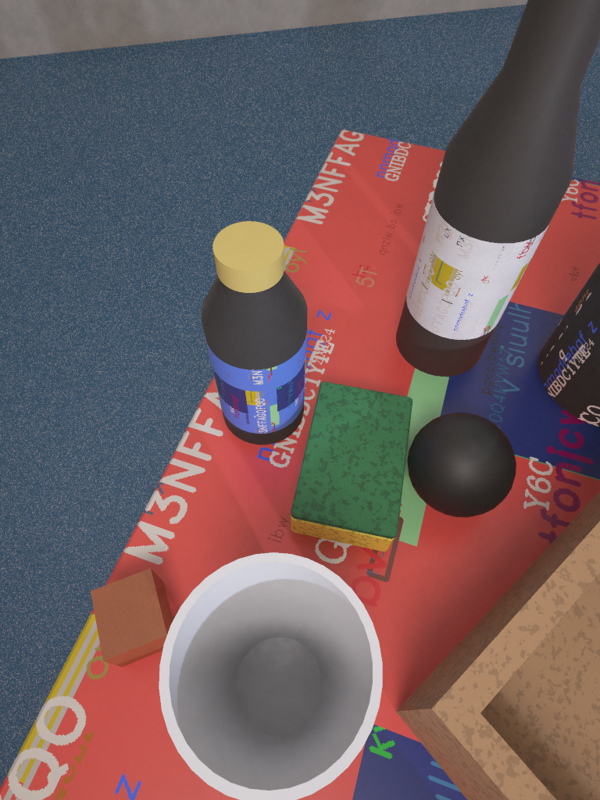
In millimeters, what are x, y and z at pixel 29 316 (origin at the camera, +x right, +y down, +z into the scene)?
(-662, -205, 1271)

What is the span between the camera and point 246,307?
0.752 ft

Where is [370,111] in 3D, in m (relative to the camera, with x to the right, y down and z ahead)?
(0.239, -0.976, 1.760)

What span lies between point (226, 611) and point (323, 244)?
30.2 cm

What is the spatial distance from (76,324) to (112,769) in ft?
3.854

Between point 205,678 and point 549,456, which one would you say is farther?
point 549,456

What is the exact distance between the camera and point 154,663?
258mm

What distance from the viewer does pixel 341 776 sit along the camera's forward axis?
0.770ft

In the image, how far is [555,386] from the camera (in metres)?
0.328

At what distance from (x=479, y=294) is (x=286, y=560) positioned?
0.606 feet

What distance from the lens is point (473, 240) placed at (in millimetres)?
255

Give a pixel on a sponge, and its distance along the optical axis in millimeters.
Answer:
(353,467), 281 millimeters

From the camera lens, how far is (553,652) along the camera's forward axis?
260 millimetres

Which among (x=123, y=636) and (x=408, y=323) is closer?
(x=123, y=636)

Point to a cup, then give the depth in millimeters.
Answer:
[270, 677], 252 millimeters

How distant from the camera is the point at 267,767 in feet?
0.563

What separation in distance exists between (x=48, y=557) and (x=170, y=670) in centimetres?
93.9

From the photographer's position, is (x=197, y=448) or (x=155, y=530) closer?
(x=155, y=530)

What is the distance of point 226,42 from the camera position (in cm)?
199.3
